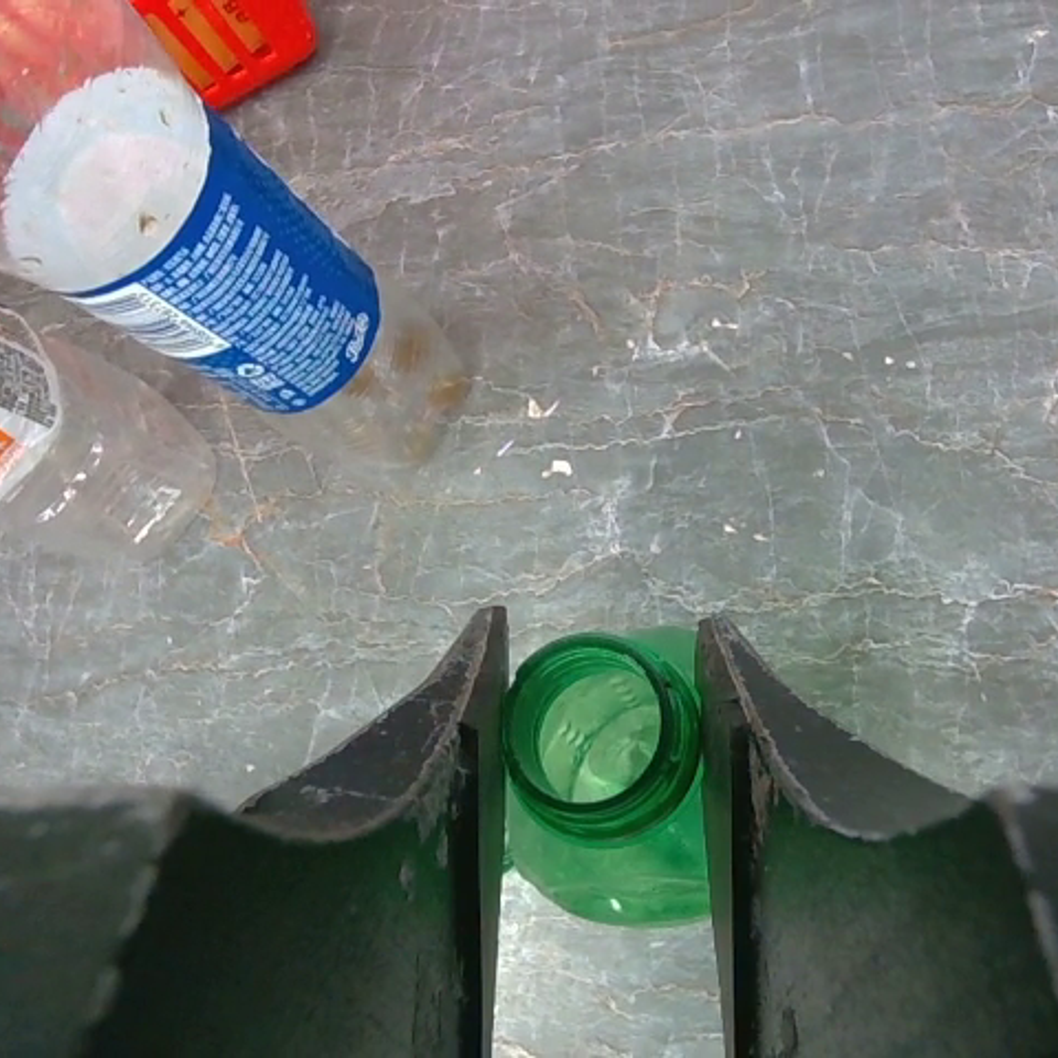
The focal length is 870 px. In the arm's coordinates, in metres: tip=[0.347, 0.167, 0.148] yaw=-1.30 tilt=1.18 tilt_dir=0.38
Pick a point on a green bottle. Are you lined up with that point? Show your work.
Green bottle: pixel (607, 772)
Spot straight below the gripper: (607, 633)
Error right in the picture ≈ 0.004 m
Error up in the picture ≈ -0.024 m
Picture right, in the arm's axes = (cos(yaw), sin(yaw)) = (cos(-1.30), sin(-1.30)) = (0.267, -0.964)
Picture up, in the arm's axes = (-sin(yaw), cos(yaw)) = (0.964, 0.267)
Move = error right × picture right + error up × picture up = 0.004 × (0.267, -0.964) + (-0.024) × (0.964, 0.267) = (-0.022, -0.010) m
New position = tip + move = (0.347, 0.167) + (-0.022, -0.010) = (0.325, 0.157) m
Length of the move = √((-0.022)² + (-0.010)²) = 0.024 m
Lined up (within 0.02 m)? 0.024 ≥ 0.02, so no
